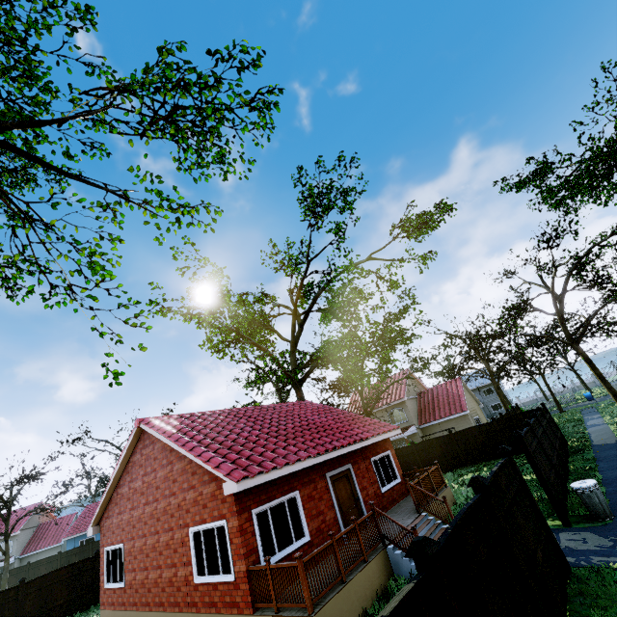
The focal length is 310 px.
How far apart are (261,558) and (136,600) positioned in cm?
664

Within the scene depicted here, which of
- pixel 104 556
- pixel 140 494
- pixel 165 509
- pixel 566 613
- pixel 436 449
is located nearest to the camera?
pixel 566 613

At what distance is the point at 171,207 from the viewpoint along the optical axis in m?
12.2

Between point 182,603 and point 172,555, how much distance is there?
1309 mm

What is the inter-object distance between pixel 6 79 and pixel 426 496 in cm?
2433

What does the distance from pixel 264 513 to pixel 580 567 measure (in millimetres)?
7672

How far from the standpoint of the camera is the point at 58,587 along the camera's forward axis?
16.5m

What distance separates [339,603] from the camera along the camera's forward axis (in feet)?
23.7

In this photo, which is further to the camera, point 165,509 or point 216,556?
point 165,509

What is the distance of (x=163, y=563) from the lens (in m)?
10.3

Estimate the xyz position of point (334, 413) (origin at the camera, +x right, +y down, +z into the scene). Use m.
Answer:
(1.43, 5.87, 17.31)

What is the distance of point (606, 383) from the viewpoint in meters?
19.9

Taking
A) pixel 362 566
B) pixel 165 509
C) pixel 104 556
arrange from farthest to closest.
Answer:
pixel 104 556 → pixel 165 509 → pixel 362 566

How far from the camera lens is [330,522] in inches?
421

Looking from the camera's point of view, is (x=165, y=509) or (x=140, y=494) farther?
(x=140, y=494)

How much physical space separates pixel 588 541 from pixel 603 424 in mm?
19360

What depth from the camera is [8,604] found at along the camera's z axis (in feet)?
49.5

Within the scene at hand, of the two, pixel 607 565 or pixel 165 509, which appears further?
pixel 165 509

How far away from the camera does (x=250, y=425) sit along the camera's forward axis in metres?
13.2

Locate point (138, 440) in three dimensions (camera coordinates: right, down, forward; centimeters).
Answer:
(-707, 547, 1282)

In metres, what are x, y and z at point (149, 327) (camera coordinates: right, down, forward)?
(-6.79, 0.81, 13.21)

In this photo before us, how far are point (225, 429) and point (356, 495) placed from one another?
19.3 feet

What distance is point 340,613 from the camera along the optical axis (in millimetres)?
7102
